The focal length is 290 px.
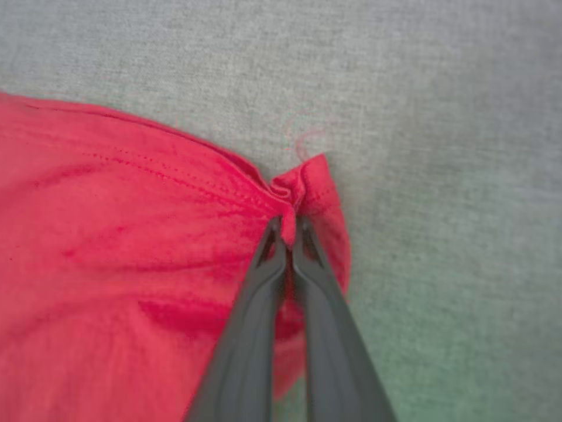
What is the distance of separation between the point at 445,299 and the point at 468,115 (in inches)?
2.50

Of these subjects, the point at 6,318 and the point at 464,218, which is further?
the point at 6,318

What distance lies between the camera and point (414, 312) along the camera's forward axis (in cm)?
9.6

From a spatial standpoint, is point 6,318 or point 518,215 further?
point 6,318

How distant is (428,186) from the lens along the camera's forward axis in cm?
9.6

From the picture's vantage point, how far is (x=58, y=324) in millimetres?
120

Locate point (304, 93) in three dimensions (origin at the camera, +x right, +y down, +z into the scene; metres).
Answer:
(0.009, -0.043, 0.104)

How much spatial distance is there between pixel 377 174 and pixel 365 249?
0.026m

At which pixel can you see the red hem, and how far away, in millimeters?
[309,175], 101 millimeters

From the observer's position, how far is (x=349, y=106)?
3.98 inches

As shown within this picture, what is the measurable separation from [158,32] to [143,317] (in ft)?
0.385

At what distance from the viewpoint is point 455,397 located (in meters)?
0.094

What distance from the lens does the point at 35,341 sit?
119mm

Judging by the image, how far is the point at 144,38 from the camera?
0.119 meters

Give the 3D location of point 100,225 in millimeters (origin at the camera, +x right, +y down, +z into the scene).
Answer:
(-75, 6, 119)

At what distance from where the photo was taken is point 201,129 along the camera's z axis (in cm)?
11.3

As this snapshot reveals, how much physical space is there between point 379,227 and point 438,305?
33 millimetres
